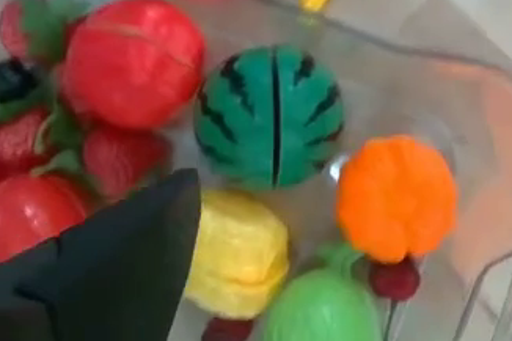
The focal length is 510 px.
Prompt: To place a cup beside the striped watermelon on the side away from the orange toy fruit at (396, 194), should it go left or right of the striped watermelon in the image?
Response: left

Prompt: Should a gripper that must stay clear of the striped watermelon avoid moving left from the orange toy fruit at (396, 194), as seen by the camera?
Response: yes

